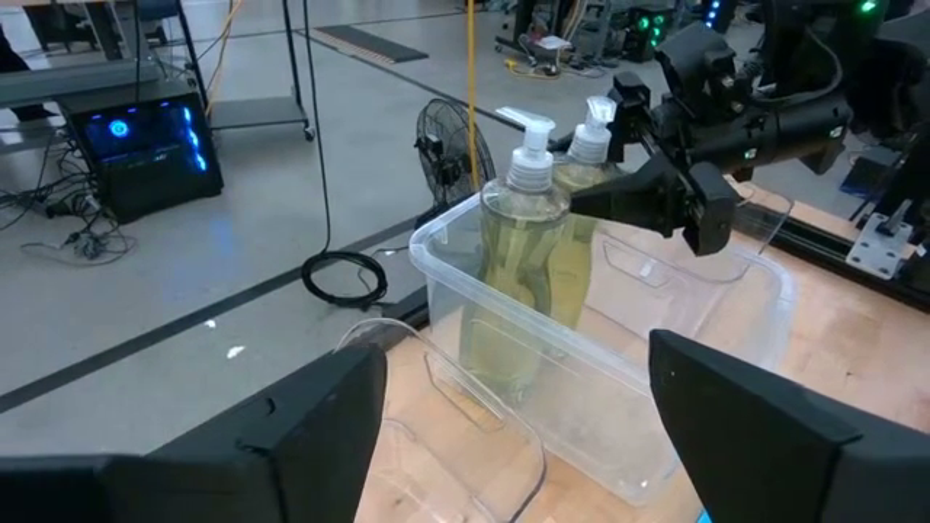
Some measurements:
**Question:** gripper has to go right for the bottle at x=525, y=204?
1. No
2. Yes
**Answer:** 2

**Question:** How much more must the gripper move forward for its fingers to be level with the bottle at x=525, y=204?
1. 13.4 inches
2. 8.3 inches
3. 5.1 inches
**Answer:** 2

